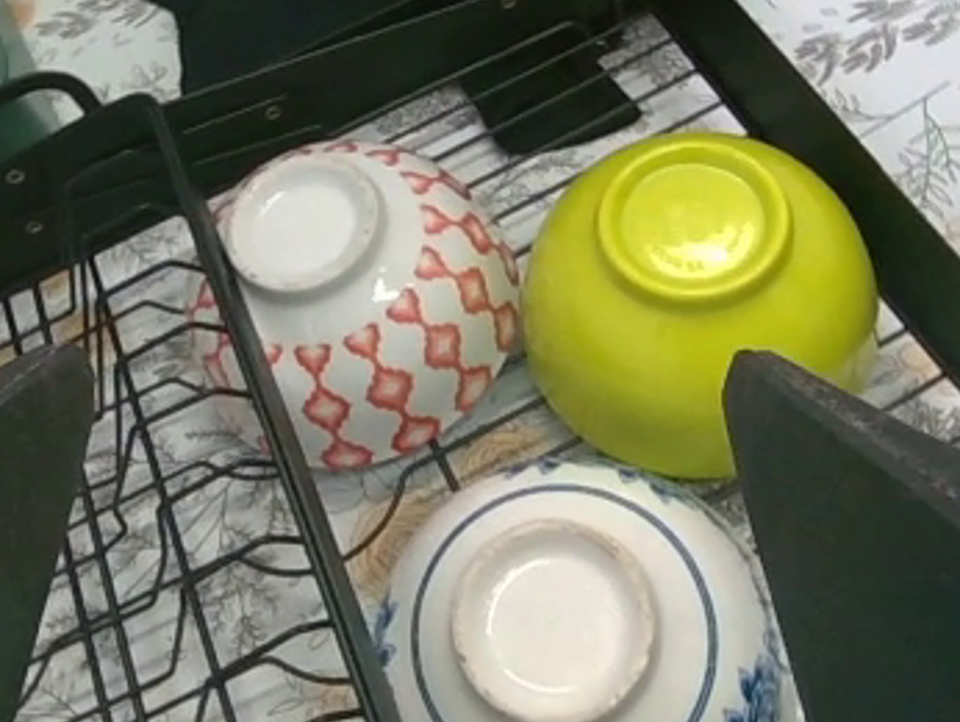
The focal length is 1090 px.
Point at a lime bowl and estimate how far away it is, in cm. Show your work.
Location: (695, 248)
Edge pixels: (546, 399), (840, 201)
Size in the image = √((840 - 546)² + (399 - 201)²) = 354 px
True size ≈ 10.4 cm
Depth = focal length · true size / size in the image = 1090 · 10.4 / 354 = 32.0 cm
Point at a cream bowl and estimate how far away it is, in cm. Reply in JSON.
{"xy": [378, 281], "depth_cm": 32.6}
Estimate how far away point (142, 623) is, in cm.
36.2
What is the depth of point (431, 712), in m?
0.26
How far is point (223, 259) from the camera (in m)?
0.33
